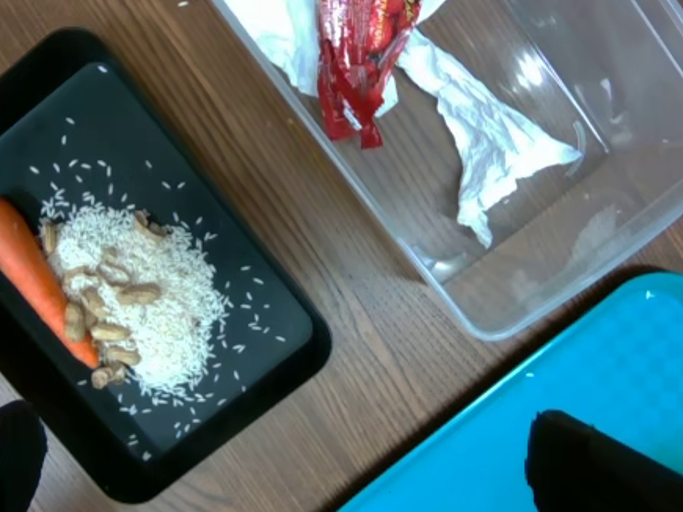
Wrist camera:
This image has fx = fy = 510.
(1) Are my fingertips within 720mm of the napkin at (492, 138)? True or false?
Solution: True.
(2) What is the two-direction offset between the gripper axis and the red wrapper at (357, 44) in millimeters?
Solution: Right: 43mm; up: 48mm.
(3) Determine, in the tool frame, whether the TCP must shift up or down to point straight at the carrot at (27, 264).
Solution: Down.
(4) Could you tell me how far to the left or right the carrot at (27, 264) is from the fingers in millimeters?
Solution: Left: 176mm.
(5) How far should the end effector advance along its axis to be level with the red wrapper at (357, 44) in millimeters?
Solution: 269mm.
